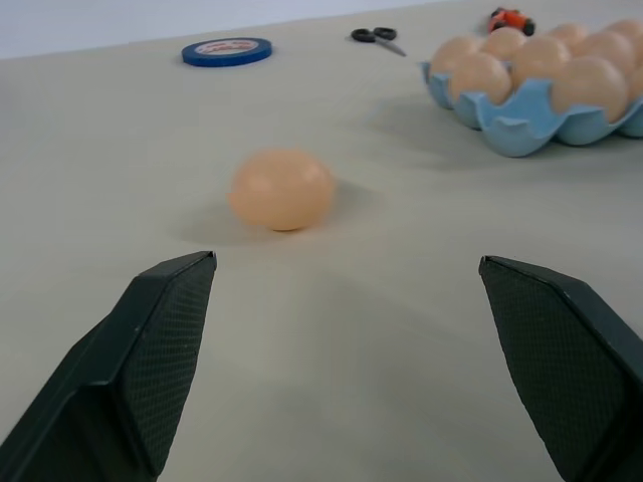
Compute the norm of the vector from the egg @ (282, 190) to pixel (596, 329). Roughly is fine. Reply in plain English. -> Best guess: 15 cm.
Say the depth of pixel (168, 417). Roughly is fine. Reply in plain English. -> Pixel (168, 417) sits about 7 cm away.
